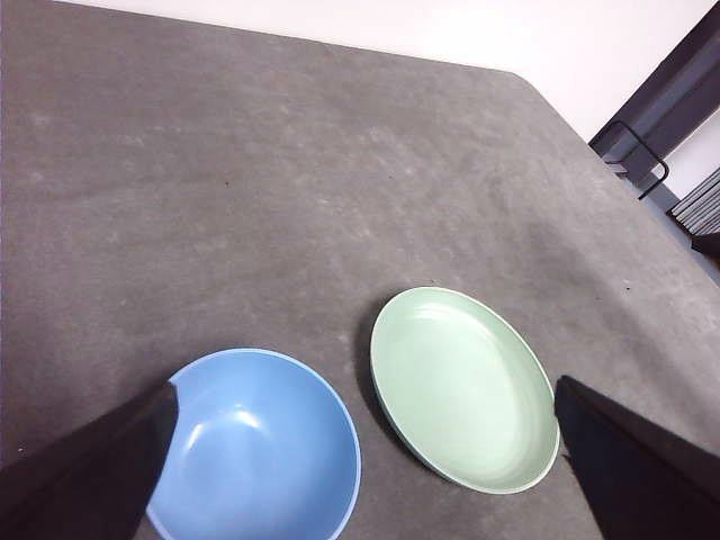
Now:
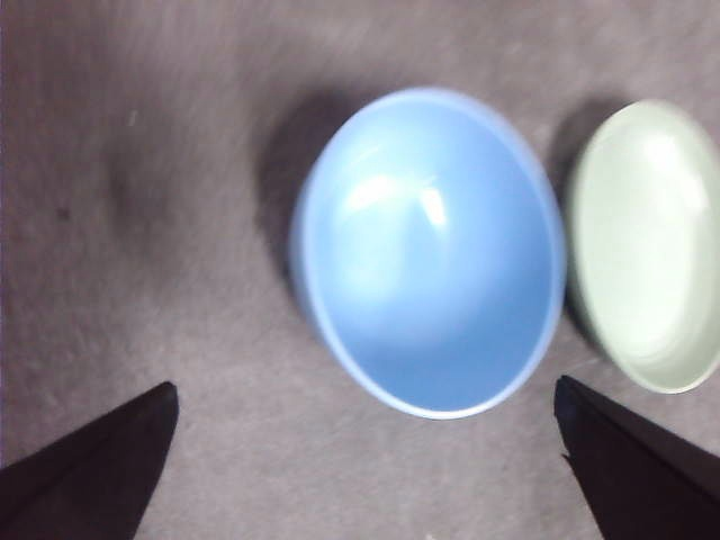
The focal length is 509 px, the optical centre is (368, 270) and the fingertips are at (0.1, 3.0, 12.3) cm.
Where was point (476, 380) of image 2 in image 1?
[317, 537]
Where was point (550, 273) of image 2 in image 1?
[353, 440]
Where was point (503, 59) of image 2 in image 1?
[296, 301]
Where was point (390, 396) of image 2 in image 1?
out of view
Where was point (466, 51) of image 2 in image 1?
[265, 307]
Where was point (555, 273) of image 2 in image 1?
[356, 439]
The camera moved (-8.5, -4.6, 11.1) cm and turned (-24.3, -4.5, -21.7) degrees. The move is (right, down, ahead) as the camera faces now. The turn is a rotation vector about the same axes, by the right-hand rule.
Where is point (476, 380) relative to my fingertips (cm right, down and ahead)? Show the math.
In image 1: (317, 537)
Lens distortion: small
Corrected for the turn = (317, 537) rotated by (24.3, 4.5, 21.7) degrees = (314, 278)
Disparity in x = 314 - 476 = -162 px
Pixels from centre = 314 - 368 = -54 px
Depth = (focal length * move right - pixels from centre * move ahead) / disparity = (509 * (-8.5) - (-54) * 11.1) / (-162) = (-4326.5 - (-599.4)) / (-162) = -3727.1 / (-162) = 23.0 cm
Right of the camera = (x - centre x) * depth / focal length = (476 - 368) * 23.0 / 509 = 4.9 cm
Down from the camera = (y - centre y) * depth / focal length = (380 - 270) * 23.0 / 509 = 5.0 cm
Offset = (right, down, depth) - fingertips = (4.9, 5.0, 23.0) - (0.1, 3.0, 12.3) = (4.8, 2.0, 10.7) cm
Would closing now pinch that exact spot? no
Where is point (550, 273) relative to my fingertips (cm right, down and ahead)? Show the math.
In image 1: (353, 440)
Lens distortion: small
Corrected for the turn = (353, 440) rotated by (24.3, 4.5, 21.7) degrees = (373, 214)
Disparity in x = 373 - 550 = -177 px
Pixels from centre = 373 - 368 = 5 px
Depth = (focal length * move right - pixels from centre * move ahead) / disparity = (509 * (-8.5) - 5 * 11.1) / (-177) = (-4326.5 - 55.5) / (-177) = -4382 / (-177) = 24.8 cm
Right of the camera = (x - centre x) * depth / focal length = (550 - 368) * 24.8 / 509 = 8.9 cm
Down from the camera = (y - centre y) * depth / focal length = (273 - 270) * 24.8 / 509 = 0.1 cm
Offset = (right, down, depth) - fingertips = (8.9, 0.1, 24.8) - (0.1, 3.0, 12.3) = (8.8, -2.9, 12.5) cm
Would closing now pinch that exact spot? no
